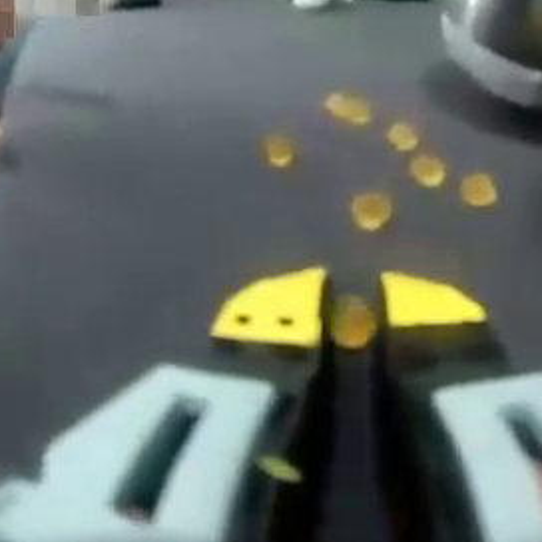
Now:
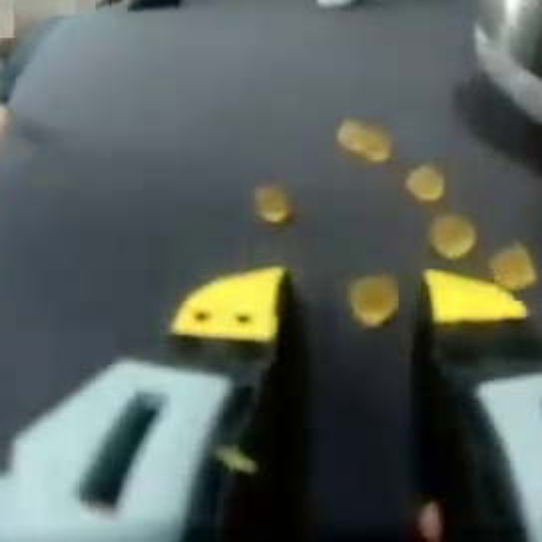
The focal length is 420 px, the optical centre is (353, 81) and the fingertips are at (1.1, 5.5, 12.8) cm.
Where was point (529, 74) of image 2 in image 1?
[485, 50]
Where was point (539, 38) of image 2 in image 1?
[495, 20]
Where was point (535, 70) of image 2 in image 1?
[490, 47]
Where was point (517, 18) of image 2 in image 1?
[477, 5]
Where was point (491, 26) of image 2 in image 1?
[455, 13]
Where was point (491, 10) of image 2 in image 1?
[455, 0]
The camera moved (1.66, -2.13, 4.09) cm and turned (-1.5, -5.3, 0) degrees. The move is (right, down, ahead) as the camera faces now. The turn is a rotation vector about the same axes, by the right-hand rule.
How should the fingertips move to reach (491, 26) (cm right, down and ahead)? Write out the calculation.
Same point in image 1: (455, 13)
Lens distortion: too large to triangulate
Depth by eye ≈ 20.0 cm
Right of the camera ≈ 6.9 cm
Down from the camera ≈ -2.7 cm
From the fingertips = (right, down, depth) - fingertips = (6.9, -2.7, 20.0) - (1.1, 5.5, 12.8) = (5.8, -8.2, 7.2) cm
Between the fingers? no
